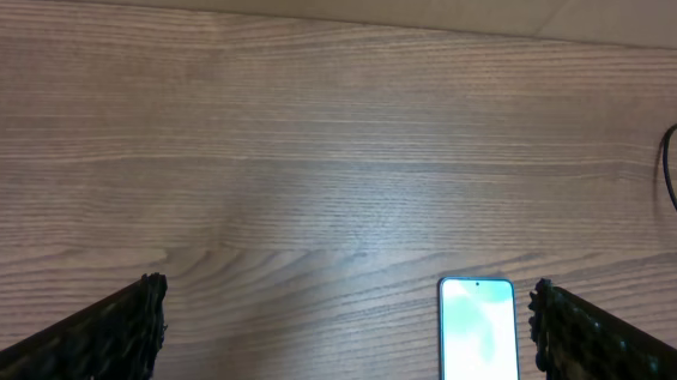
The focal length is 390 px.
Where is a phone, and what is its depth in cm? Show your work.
Pixel: (477, 307)
Endpoints: (440, 329), (515, 327)
Size in the image = √((515 − 440)² + (329 − 327)²) = 75 px
Real size ≈ 7.6 cm
Depth = focal length × real size ÷ size in the image = 390 × 7.6 ÷ 75 = 39.5 cm
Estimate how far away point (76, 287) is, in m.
0.34
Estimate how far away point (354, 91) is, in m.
0.43
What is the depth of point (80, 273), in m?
0.35
